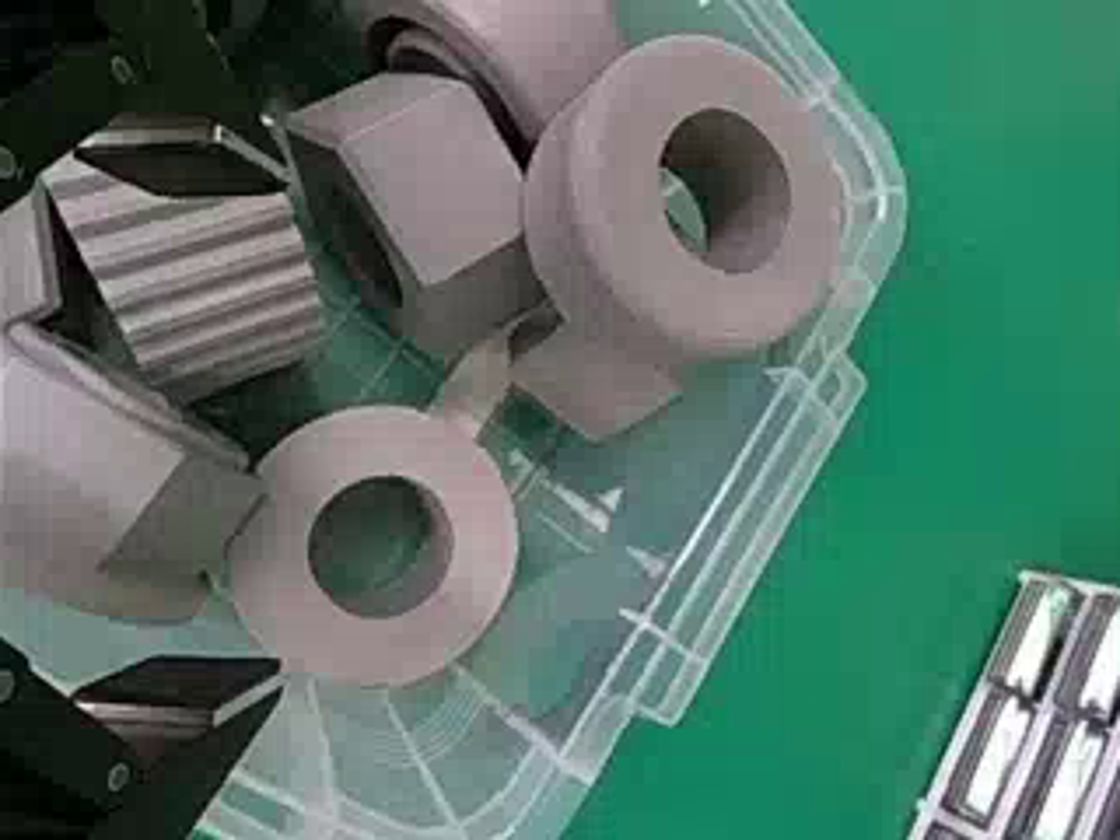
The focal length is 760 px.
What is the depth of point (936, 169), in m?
0.48
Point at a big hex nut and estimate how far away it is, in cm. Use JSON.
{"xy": [411, 180], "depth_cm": 23.3}
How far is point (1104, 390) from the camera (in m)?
0.55
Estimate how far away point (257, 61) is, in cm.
29.5
